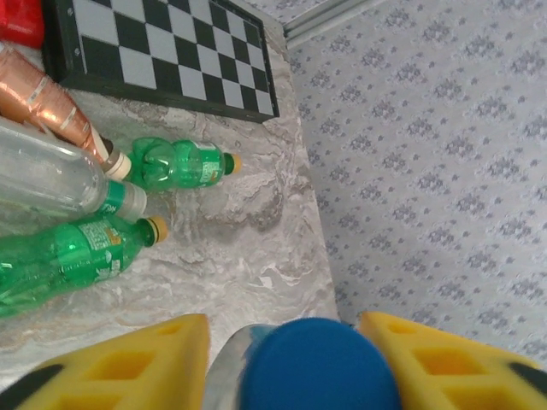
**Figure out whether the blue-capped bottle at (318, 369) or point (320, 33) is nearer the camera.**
The blue-capped bottle at (318, 369), by the look of it.

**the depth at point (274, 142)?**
0.651 m or so.

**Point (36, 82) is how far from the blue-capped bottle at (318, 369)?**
Estimated: 0.315 m.

